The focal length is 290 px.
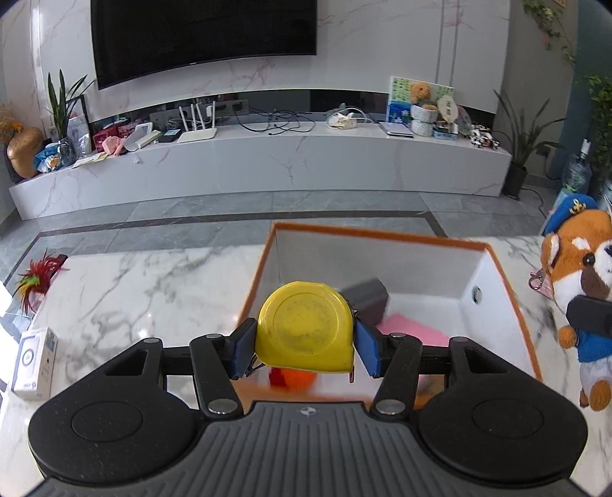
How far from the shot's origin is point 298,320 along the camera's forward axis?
0.129m

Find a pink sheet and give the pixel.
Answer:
(415, 331)

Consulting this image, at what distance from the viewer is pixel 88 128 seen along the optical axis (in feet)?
4.215

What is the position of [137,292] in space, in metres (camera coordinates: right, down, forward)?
(-0.270, 0.060, 0.406)

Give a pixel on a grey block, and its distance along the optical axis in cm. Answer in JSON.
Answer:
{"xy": [367, 300], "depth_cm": 30.3}

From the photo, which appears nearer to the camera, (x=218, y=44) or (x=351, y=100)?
(x=218, y=44)

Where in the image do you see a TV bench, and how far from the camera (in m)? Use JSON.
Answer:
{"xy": [268, 164], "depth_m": 1.334}

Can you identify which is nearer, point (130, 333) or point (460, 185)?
point (130, 333)

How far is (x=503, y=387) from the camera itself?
0.056 m

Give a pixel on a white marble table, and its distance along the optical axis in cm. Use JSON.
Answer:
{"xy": [134, 291], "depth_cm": 40.8}

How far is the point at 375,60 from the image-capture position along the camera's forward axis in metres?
1.180

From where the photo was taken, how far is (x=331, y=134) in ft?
4.122

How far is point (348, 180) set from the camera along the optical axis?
55.07 inches

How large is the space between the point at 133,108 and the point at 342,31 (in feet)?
4.043

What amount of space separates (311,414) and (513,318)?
0.957 ft

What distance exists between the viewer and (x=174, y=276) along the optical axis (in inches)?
17.10

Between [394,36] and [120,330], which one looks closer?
[120,330]

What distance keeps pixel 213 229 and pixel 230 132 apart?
51.2 cm

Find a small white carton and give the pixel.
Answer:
(34, 361)

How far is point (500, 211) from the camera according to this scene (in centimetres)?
133.6

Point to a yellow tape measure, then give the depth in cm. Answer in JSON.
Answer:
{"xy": [306, 325], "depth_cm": 12.8}

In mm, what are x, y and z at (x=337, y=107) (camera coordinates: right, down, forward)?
(196, -837, 1452)

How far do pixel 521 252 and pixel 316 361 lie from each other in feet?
1.943
